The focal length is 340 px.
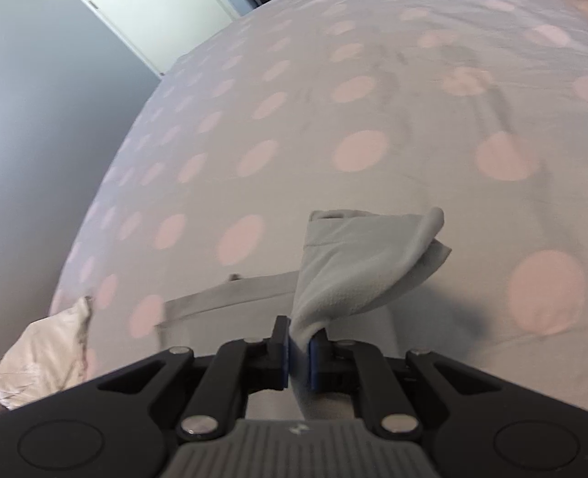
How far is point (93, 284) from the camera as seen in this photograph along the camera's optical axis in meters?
0.64

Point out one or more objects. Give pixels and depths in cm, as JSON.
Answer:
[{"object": "white garment", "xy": [47, 357], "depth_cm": 50.9}]

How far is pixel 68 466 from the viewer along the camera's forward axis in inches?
1.49

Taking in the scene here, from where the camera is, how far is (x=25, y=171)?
136.7cm

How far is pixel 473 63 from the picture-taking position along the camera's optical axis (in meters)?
0.39

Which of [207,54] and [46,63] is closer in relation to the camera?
[207,54]

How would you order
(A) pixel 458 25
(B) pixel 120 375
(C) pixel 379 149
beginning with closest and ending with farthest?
(B) pixel 120 375
(C) pixel 379 149
(A) pixel 458 25

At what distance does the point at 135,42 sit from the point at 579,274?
2873 mm

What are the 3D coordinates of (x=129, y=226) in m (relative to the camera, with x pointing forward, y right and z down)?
(0.670, -0.352, -0.029)

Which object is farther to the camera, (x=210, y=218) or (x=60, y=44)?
(x=60, y=44)

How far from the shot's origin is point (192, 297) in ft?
1.33

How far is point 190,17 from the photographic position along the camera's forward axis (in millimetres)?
1989

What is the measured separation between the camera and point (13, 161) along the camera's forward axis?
1307 mm

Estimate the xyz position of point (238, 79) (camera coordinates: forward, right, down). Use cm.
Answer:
(78.0, -13.9, -39.7)

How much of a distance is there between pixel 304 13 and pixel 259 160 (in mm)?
643

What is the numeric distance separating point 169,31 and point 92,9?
2.239ft

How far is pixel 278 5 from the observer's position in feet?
3.52

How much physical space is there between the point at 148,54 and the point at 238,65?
1948mm
